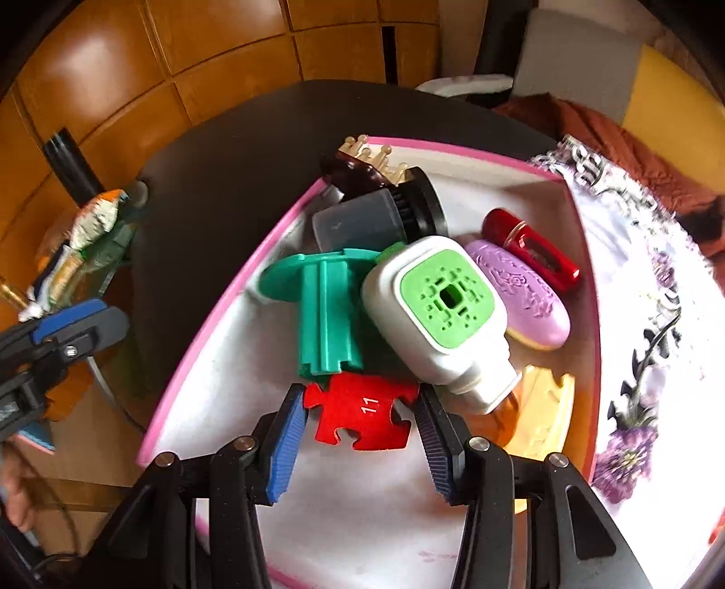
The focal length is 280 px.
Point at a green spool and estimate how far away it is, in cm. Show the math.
Position in the image: (326, 313)
Edges: (305, 378), (325, 252)
Apparent size = sqrt((325 - 305)**2 + (378 - 252)**2) = 128 px
Physical size ~ 5.7 cm
Distance = focal length * physical size / apparent size = 280 * 5.7 / 128 = 12.5 cm
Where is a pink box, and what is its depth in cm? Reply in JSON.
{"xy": [218, 326], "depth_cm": 13.2}
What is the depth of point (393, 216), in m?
0.128
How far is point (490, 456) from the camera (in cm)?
6.8
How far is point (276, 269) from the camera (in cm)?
13.9
